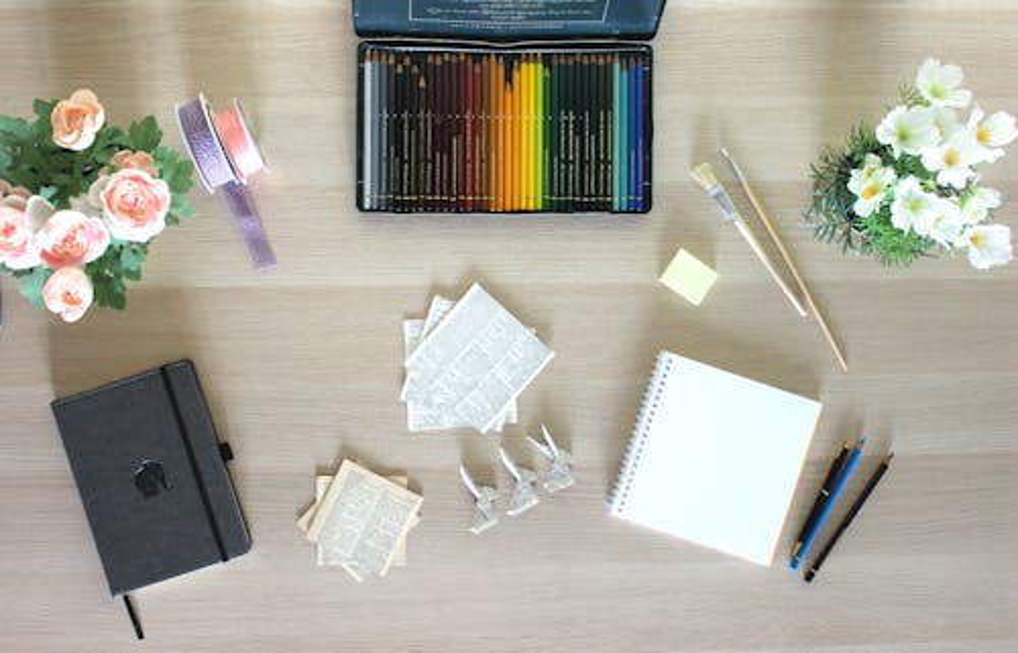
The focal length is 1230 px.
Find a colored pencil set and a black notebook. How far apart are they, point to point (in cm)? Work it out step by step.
Colored pencil set: at (505, 129), depth ≈ 135.2 cm
Black notebook: at (151, 477), depth ≈ 133.0 cm
Difference across the image ≈ 53.8 cm
Depth difference = 135.2 - 133.0 = 2.2 cm
Total distance = √(difference across the image² + depth difference²) = √(53.8² + 2.2²) = 53.8 cm
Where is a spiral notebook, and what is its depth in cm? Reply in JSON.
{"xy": [715, 458], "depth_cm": 137.0}
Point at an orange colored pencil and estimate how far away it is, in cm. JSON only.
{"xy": [493, 133], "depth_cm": 135.1}
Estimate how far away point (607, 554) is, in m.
1.378
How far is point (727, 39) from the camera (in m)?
1.377
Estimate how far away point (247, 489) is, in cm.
135.9
